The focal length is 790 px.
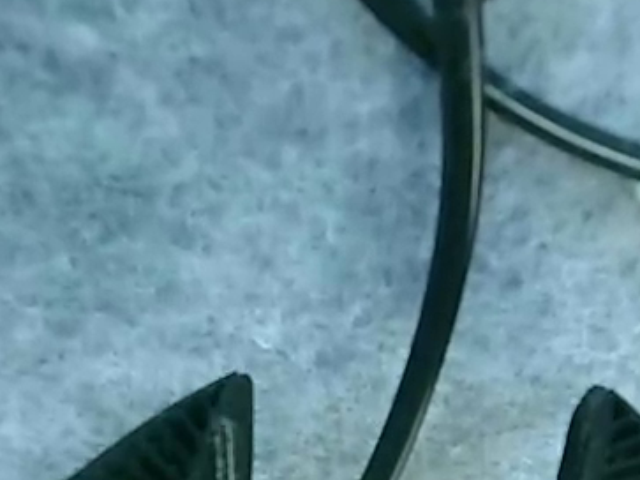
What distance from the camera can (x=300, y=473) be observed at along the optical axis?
147mm

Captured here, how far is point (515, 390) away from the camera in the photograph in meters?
0.136

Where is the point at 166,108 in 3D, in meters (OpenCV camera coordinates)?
(-0.021, -0.018, 0.109)

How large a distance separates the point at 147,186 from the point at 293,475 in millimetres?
64

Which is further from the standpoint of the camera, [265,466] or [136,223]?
[265,466]

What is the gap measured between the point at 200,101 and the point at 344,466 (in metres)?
0.075

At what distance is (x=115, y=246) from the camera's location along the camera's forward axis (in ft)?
0.398

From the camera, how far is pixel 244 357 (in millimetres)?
133

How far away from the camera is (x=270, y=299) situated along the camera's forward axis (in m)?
0.126

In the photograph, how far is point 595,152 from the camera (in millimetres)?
106

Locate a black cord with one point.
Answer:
[450,239]

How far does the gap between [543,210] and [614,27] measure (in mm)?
27

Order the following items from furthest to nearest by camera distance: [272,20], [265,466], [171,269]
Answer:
[265,466] → [171,269] → [272,20]

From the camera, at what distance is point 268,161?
11.3 centimetres

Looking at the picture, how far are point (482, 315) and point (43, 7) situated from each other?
78mm

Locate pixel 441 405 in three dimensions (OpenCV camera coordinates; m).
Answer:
(0.021, 0.029, 0.138)

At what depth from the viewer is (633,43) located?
10.3cm

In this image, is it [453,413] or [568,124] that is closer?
[568,124]
